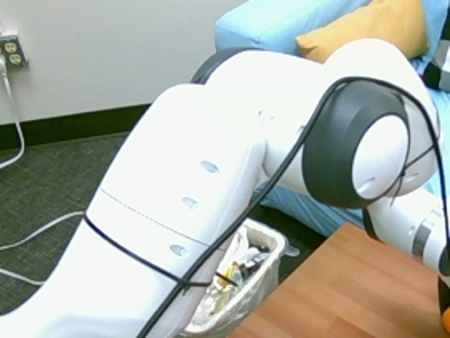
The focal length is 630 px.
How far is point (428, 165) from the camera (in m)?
0.658
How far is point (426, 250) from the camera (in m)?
0.861
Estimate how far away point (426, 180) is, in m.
0.678
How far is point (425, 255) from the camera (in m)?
0.867
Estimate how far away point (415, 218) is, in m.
0.869
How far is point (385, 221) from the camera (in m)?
0.894
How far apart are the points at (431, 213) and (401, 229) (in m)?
0.048
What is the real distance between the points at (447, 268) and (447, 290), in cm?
24.9
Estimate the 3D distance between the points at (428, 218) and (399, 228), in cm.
4.4
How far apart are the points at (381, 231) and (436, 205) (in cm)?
8.5
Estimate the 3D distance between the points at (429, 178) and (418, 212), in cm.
19.5
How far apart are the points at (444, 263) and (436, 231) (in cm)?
4.4
